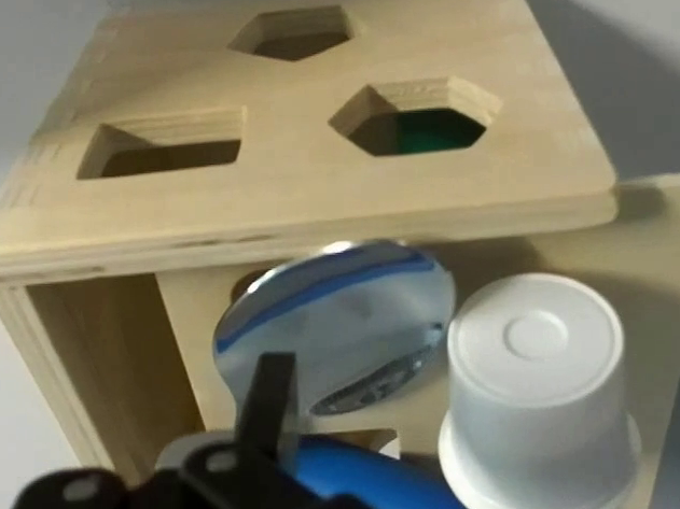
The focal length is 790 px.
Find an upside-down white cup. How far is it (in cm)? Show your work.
Pixel: (537, 377)
Edge pixels: (448, 404), (627, 404)
Apparent span = 627 - 448 = 179 px
Actual span ≈ 4.0 cm
Distance from the camera = focal length × actual span / apparent span = 790 × 4.0 / 179 = 17.7 cm
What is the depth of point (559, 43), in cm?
29.8
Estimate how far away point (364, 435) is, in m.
0.238
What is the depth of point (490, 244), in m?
0.182
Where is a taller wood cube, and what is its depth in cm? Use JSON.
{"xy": [318, 182], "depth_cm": 18.0}
